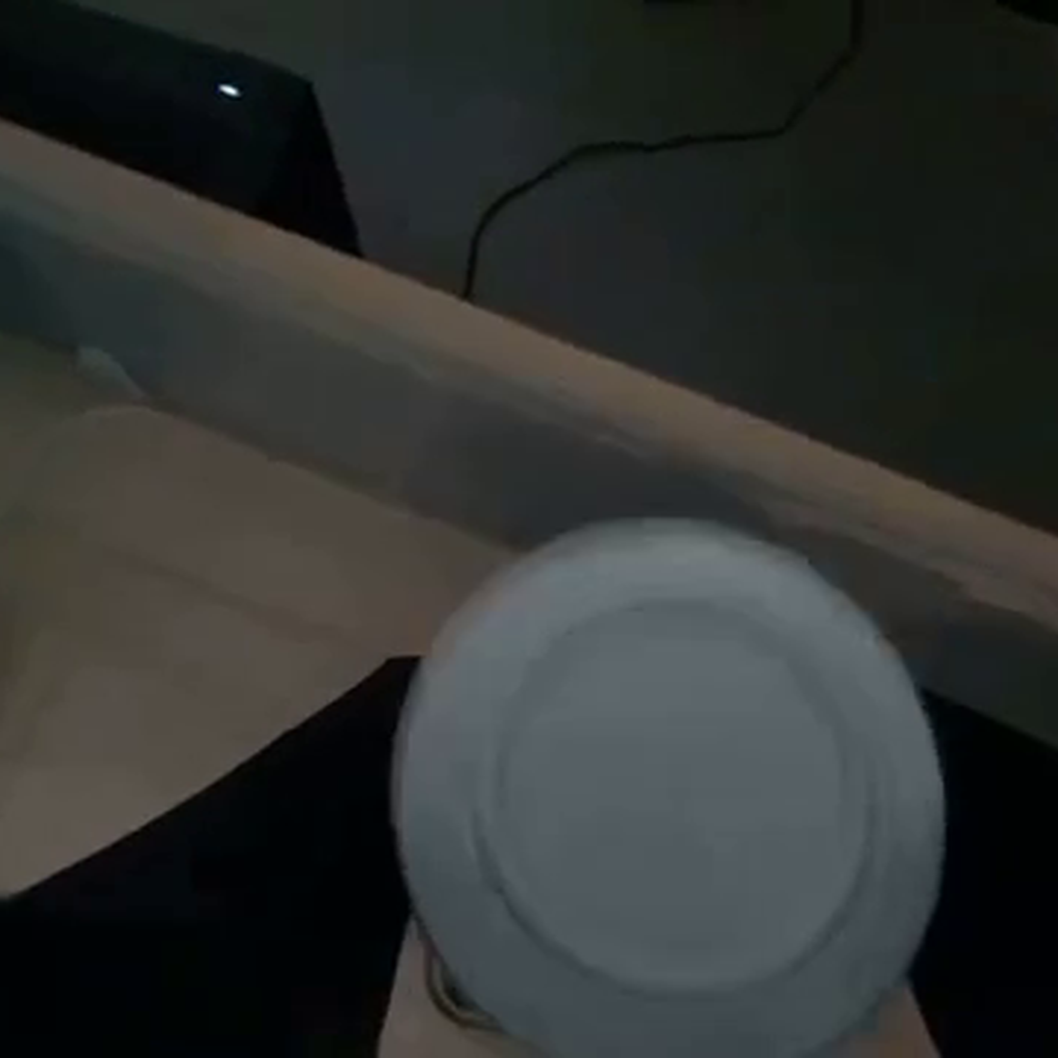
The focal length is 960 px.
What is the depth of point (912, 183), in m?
1.192
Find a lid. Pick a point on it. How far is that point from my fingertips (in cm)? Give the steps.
Where the fingertips would meet: at (647, 696), depth ≈ 10.9 cm
Lid: at (671, 774), depth ≈ 7.4 cm
Forward = object depth - fingertip depth = 7.4 - 10.9 = -3.5 cm
Right of the fingertips ≈ -0.2 cm
Down from the fingertips ≈ 0.0 cm
Total distance = sqrt(forward^2 + right^2 + down^2) = sqrt((-3.5)^2 + (-0.2)^2 + 0.0^2) = 3.5 cm
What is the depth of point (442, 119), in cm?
115.2
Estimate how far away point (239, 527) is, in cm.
19.3
